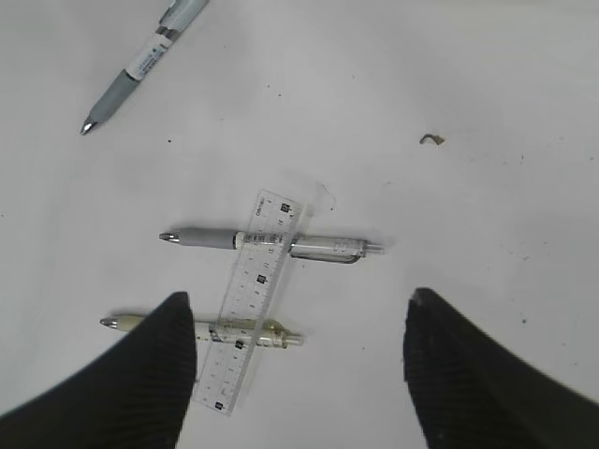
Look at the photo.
- Let me know the depth of point (x=474, y=388).
- 8 centimeters
- camera to point (x=438, y=175) distance pls
- 27 centimeters
- how far away is point (x=102, y=396) from the camera in this shot
- 7 centimeters
- How much larger is the depth of point (x=299, y=184) than that of point (x=547, y=67)?
- 4 centimeters
- Give the depth of point (x=333, y=250) relative to the camera.
- 28 centimeters
